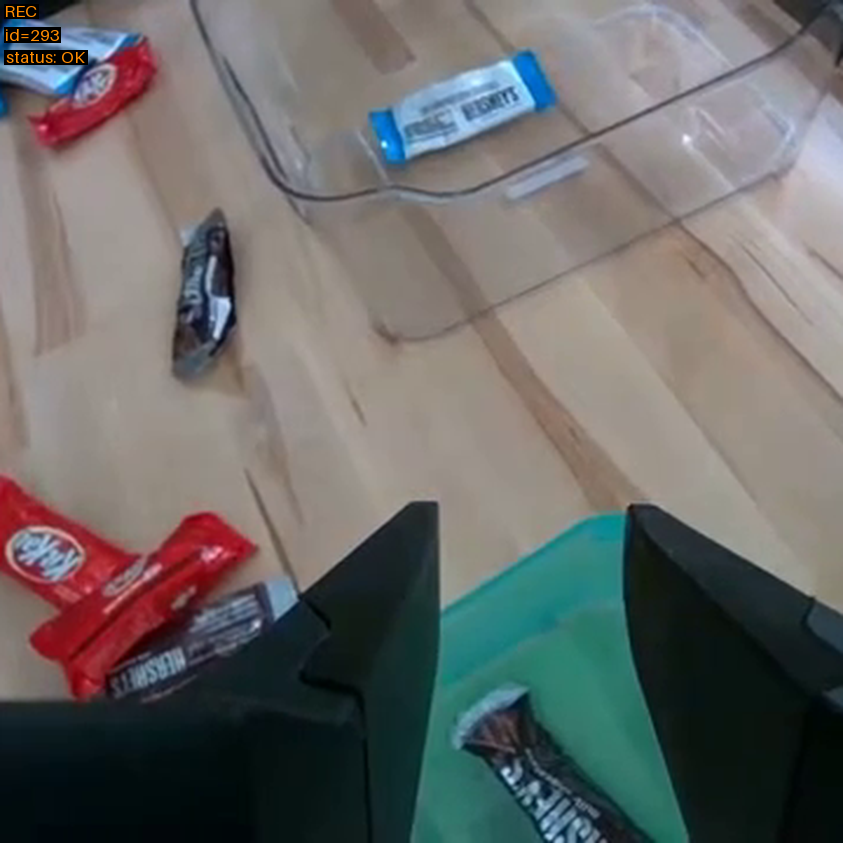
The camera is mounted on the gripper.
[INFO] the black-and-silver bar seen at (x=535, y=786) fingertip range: 17.0 cm.
